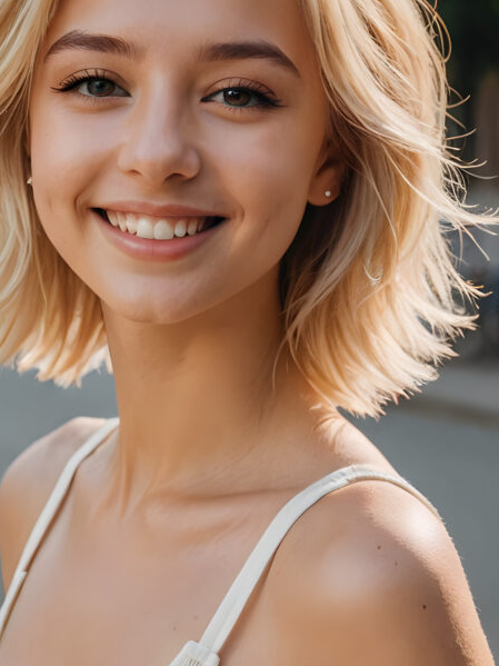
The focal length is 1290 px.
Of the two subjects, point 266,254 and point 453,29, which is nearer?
point 266,254

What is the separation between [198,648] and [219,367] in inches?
15.7

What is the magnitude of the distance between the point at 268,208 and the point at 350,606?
0.48 m

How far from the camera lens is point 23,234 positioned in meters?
1.89

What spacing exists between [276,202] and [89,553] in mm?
566

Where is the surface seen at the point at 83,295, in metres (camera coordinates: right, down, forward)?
(-0.26, -0.06, 2.01)

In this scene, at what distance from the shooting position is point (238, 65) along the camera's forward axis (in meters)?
1.46

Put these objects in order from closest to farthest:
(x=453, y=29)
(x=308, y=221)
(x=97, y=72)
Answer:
1. (x=97, y=72)
2. (x=308, y=221)
3. (x=453, y=29)

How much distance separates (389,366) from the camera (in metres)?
1.82

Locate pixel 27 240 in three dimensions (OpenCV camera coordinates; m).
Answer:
(-0.33, -0.14, 1.89)

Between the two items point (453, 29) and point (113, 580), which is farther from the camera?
point (453, 29)

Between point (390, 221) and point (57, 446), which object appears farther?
point (57, 446)

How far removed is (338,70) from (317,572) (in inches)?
23.4

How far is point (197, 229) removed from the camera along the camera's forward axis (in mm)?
1518

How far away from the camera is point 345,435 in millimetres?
1597

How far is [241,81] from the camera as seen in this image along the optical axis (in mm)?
1466

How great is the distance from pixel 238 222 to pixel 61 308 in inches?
23.3

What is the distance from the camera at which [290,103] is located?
4.95ft

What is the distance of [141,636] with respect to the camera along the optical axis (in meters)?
1.53

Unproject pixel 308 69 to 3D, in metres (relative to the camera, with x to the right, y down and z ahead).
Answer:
(0.07, -0.31, 1.53)

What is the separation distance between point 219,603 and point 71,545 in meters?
0.38

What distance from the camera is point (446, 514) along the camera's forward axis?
24.1 feet

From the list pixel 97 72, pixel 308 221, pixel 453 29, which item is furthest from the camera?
pixel 453 29
